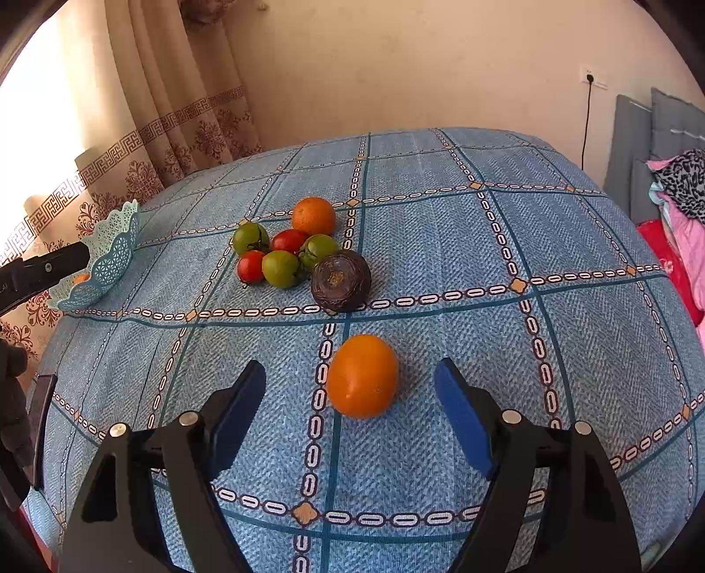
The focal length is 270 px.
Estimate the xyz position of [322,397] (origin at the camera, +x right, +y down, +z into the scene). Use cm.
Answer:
(-1.5, 5.9, 14.1)

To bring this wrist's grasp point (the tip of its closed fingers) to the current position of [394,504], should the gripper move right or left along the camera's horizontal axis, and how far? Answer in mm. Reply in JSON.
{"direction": "right", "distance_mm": 19}

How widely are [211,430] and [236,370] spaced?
10.5 centimetres

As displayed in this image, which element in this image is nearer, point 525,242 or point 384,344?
point 384,344

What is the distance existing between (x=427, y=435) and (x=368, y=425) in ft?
0.10

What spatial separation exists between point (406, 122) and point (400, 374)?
1074 millimetres

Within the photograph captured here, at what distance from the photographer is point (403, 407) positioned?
129 millimetres

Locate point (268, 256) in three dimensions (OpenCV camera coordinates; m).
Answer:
(-0.061, -0.025, 0.195)

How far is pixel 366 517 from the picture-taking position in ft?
0.31

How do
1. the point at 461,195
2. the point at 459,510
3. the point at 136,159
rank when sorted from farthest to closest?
the point at 136,159
the point at 461,195
the point at 459,510

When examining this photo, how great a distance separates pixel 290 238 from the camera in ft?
0.69

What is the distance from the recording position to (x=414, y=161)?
0.31 m

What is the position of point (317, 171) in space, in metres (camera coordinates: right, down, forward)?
(-0.044, -0.162, 0.341)

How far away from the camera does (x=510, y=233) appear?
0.19 meters

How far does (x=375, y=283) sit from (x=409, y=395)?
0.275 ft

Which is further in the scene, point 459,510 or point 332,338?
point 332,338

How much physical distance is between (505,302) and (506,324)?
0.67 inches

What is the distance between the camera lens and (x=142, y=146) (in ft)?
1.46

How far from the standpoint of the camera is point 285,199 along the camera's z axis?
29.5cm

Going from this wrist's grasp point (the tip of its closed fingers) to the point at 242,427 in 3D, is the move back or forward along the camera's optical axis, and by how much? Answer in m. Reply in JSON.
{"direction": "back", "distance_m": 0.049}

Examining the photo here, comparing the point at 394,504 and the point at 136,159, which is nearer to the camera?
the point at 394,504

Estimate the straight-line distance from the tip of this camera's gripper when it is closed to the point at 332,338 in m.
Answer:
0.04

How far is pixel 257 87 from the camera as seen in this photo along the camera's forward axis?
0.83m

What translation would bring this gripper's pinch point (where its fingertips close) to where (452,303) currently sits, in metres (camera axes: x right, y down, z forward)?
(0.063, -0.028, 0.033)

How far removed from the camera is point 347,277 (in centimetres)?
16.9

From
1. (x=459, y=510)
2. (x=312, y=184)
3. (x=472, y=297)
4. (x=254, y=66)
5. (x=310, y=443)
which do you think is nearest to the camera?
(x=459, y=510)

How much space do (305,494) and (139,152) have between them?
0.73 metres
